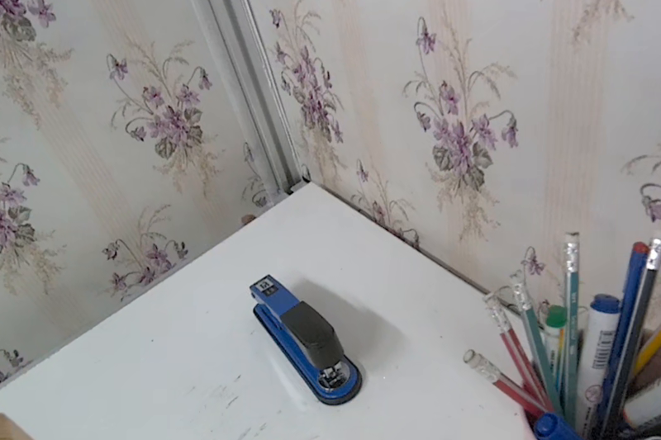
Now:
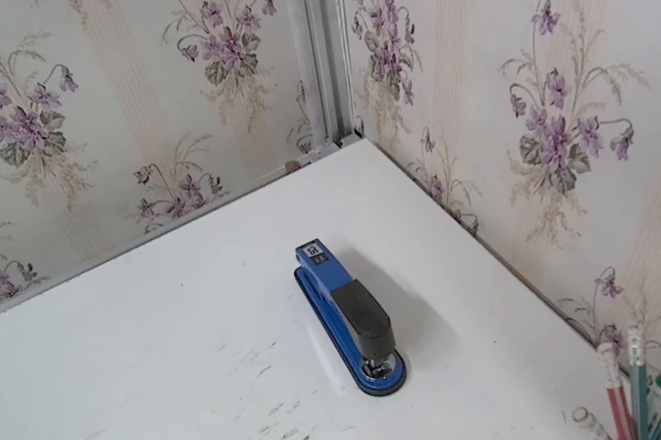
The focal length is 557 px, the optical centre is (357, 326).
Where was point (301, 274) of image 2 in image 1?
[258, 310]
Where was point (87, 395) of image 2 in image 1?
out of view
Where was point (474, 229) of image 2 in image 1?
[416, 242]
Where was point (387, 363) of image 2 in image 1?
[341, 372]
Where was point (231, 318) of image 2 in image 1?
[199, 361]
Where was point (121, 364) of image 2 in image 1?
[100, 421]
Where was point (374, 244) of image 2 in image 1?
[325, 272]
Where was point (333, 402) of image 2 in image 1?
[296, 418]
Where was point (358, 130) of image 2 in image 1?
[305, 177]
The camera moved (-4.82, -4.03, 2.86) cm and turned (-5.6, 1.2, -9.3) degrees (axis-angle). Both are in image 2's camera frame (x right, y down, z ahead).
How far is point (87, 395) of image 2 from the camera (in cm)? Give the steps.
Same point in image 1: out of view, so can't triangulate
Estimated depth ≈ 47.1 cm
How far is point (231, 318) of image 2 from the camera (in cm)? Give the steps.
Same point in image 1: (199, 361)
Lens distortion: small
Corrected for the turn = (199, 361) rotated by (5.6, -1.2, 9.3) degrees = (187, 280)
Disparity in x = 187 - 231 = -44 px
Pixels from centre = 187 - 357 = -170 px
Depth = (focal length × move right - pixels from centre × move ahead) / disparity = (557 × (-4.82) - (-170) × 2.86) / (-44) = (-2684.74 - (-486.2)) / (-44) = -2198.54 / (-44) = 50.0 cm
